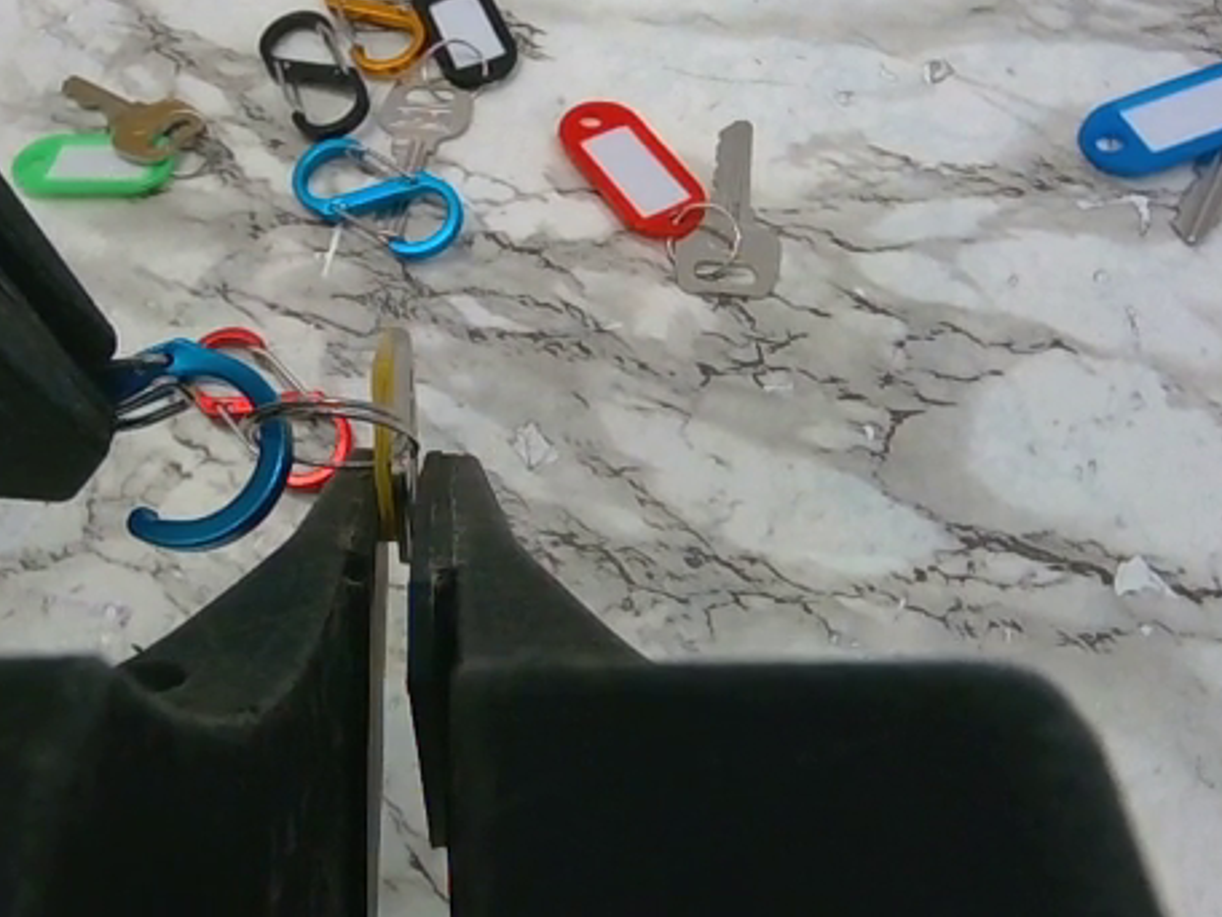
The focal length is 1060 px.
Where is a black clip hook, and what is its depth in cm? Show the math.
Position in the image: (296, 76)
Endpoints: (281, 92), (346, 60)
Apparent span = sqrt((346 - 281)**2 + (92 - 60)**2) = 72 px
Physical span ~ 2.1 cm
Distance from the camera = focal length * physical span / apparent span = 1060 * 2.1 / 72 = 30.9 cm
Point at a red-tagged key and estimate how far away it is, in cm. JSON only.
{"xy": [609, 143], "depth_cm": 27.2}
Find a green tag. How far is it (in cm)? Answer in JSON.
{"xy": [73, 164], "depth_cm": 29.7}
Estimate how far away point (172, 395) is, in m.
0.123
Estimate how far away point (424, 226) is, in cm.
27.1
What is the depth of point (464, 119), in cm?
28.5
